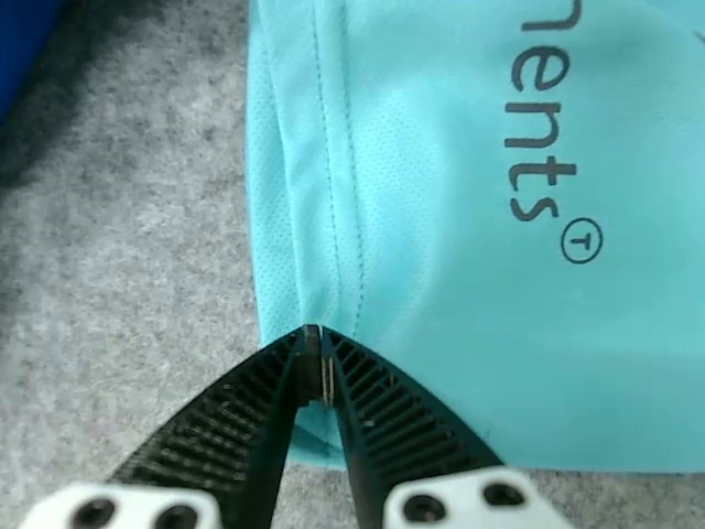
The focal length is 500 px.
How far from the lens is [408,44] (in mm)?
121

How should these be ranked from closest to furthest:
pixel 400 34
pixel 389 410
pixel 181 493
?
1. pixel 181 493
2. pixel 389 410
3. pixel 400 34

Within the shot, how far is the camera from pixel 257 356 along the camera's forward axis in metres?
0.113

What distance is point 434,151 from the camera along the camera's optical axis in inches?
4.87

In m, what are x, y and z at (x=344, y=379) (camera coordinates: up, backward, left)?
(-0.026, -0.106, -0.001)

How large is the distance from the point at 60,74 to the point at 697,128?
0.161 m

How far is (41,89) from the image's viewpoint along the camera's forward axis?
134 millimetres

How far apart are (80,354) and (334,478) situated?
7.7 centimetres

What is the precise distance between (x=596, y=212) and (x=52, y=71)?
0.145 metres

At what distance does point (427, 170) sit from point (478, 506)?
0.077 m

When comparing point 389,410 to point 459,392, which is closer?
point 389,410

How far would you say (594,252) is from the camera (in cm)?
12.4

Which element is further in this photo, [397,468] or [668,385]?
[668,385]

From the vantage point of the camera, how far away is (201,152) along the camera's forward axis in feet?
0.438

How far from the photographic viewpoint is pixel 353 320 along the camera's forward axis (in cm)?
12.8

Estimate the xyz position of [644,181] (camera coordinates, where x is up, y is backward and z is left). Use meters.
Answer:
(0.018, -0.121, -0.073)

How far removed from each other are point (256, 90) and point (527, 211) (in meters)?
0.074

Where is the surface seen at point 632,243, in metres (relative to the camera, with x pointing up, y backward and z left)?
(0.004, -0.123, -0.072)

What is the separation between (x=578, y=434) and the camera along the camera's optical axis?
0.420 ft

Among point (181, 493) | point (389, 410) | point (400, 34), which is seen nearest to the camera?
point (181, 493)

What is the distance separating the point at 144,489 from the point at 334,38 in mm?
103

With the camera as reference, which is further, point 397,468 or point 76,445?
point 76,445

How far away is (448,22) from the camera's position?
119mm
